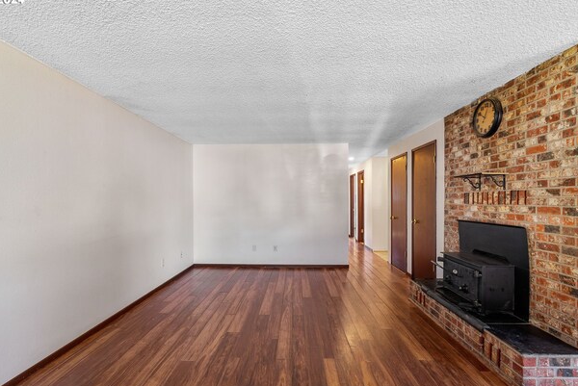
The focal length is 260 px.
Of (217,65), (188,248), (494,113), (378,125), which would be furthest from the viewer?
(188,248)

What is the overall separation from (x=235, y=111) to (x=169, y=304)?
8.47ft

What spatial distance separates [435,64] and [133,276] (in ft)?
12.9

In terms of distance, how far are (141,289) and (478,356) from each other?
12.3ft

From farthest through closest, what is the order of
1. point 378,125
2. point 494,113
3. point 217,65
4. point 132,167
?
1. point 378,125
2. point 132,167
3. point 494,113
4. point 217,65

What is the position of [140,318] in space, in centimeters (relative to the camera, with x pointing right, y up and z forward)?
(-168, -142, 288)

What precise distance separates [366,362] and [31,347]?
2.62 m

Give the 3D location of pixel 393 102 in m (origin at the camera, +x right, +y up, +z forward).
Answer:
(1.18, 1.02, 2.91)

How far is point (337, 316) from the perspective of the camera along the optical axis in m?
2.89

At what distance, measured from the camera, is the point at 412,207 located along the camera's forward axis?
14.2 feet

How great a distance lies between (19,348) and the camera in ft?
6.13

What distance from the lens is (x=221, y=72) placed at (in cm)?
221

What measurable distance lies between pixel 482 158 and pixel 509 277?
4.05ft

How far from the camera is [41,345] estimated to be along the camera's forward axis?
2034 mm

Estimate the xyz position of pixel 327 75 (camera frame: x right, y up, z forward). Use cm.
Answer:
(33, 103, 226)

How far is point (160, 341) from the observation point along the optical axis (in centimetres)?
240

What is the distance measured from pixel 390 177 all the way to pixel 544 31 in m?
3.67

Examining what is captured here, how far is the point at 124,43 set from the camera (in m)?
1.80

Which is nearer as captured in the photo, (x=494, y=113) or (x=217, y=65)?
(x=217, y=65)

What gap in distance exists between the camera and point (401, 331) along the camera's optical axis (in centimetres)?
255

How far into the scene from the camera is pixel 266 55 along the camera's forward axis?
193cm

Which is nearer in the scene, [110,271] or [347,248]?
[110,271]

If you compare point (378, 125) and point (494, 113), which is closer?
point (494, 113)
